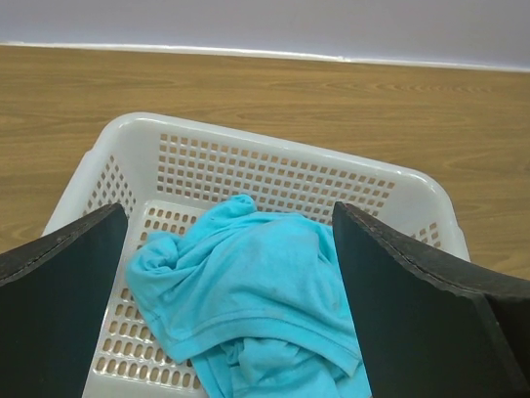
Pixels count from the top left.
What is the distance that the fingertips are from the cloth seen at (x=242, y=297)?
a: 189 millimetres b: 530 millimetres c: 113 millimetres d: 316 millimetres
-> a
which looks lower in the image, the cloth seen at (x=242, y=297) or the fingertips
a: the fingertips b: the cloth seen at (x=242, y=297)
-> b
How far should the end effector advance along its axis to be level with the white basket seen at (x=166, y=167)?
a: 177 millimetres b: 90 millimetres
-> a
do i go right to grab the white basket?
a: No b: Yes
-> a
